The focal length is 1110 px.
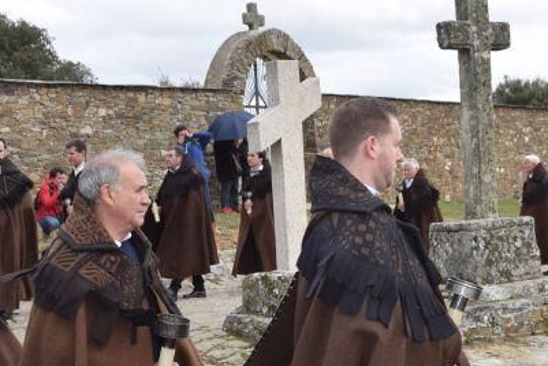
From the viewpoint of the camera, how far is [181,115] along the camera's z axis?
23688mm

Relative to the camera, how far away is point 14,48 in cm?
4345

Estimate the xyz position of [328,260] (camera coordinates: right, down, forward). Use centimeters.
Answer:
(18, 25, 365)

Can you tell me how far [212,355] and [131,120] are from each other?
13.7 m

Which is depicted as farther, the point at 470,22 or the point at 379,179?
the point at 470,22

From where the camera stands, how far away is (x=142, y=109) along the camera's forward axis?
23288 millimetres

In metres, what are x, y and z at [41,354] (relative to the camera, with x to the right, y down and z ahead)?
(-0.82, 0.60, 3.88)

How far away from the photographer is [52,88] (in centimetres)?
2198

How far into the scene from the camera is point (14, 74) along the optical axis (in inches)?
1642

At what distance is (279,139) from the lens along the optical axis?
34.4 feet

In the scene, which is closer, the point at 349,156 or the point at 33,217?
the point at 349,156

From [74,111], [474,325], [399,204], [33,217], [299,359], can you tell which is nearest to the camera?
[299,359]

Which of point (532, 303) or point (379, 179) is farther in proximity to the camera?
point (532, 303)

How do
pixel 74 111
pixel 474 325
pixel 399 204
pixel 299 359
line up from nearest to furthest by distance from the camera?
pixel 299 359 < pixel 474 325 < pixel 399 204 < pixel 74 111

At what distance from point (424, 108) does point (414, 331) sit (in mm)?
26277

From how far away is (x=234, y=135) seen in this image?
74.7ft

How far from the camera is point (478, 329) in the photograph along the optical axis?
34.2 ft

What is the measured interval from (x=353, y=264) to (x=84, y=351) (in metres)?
1.00

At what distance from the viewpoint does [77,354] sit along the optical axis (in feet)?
12.6

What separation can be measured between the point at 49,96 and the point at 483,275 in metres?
12.7

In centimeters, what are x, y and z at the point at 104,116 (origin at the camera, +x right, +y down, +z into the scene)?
(-342, -133, 2268)

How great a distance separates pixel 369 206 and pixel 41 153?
60.8 ft

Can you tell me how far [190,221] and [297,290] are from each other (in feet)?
33.8
